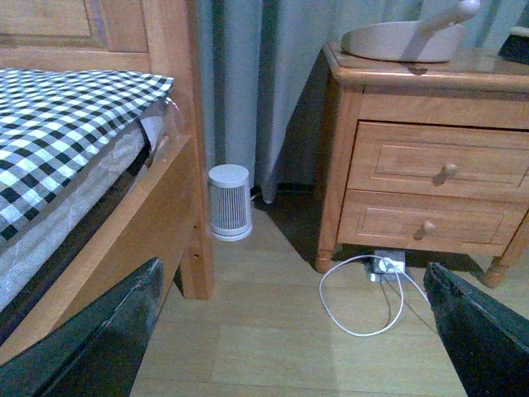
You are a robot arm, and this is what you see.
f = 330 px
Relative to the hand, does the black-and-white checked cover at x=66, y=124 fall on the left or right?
Left for the black-and-white checked cover at x=66, y=124.
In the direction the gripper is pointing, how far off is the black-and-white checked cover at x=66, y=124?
I'd say 20.1 centimetres.
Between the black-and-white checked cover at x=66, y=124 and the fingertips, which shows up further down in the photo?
The fingertips are further down in the photo.
